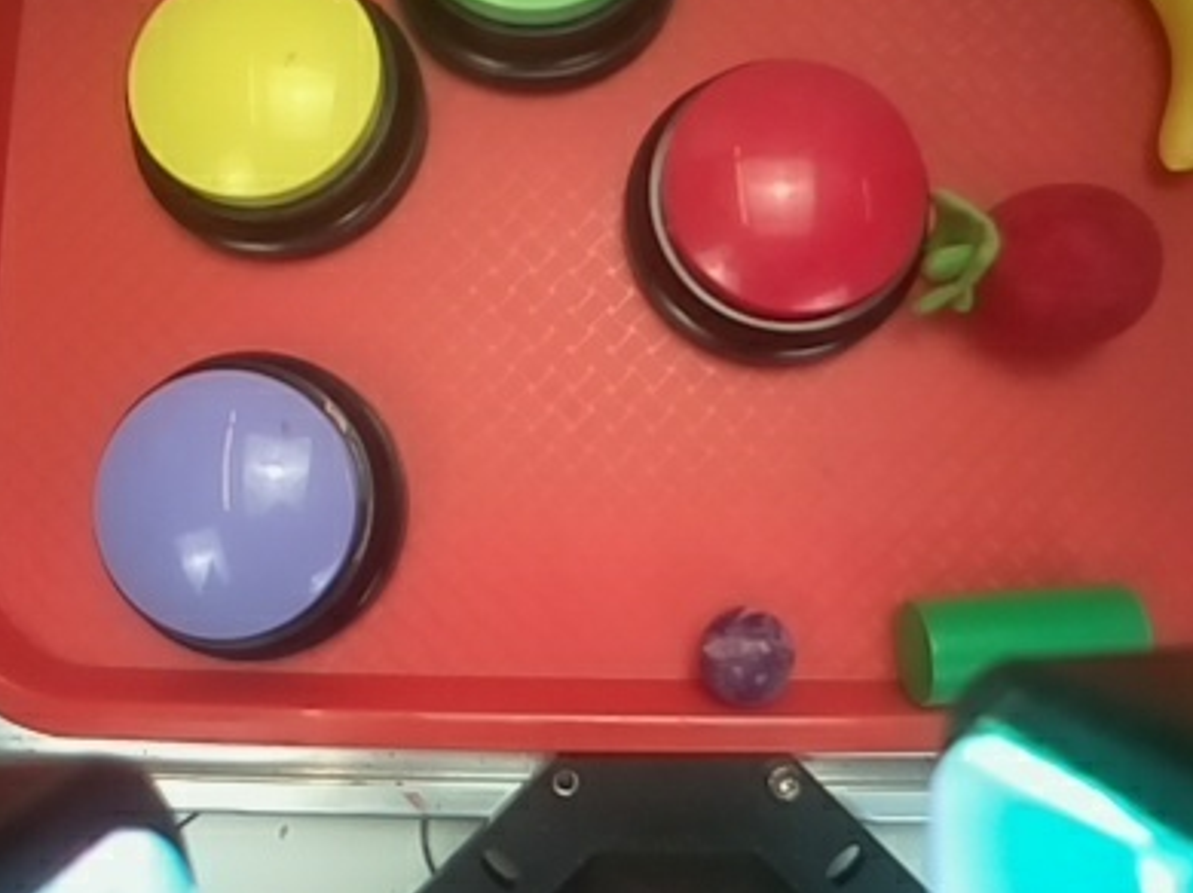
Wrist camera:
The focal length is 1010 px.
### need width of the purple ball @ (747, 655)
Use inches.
1.0 in

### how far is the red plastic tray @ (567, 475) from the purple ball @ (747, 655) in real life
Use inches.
2.8 in

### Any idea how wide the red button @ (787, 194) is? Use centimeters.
7.3 cm

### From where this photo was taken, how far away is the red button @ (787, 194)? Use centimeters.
25.7 cm

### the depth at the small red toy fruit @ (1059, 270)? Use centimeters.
26.0 cm

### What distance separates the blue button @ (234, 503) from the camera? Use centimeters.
25.8 cm

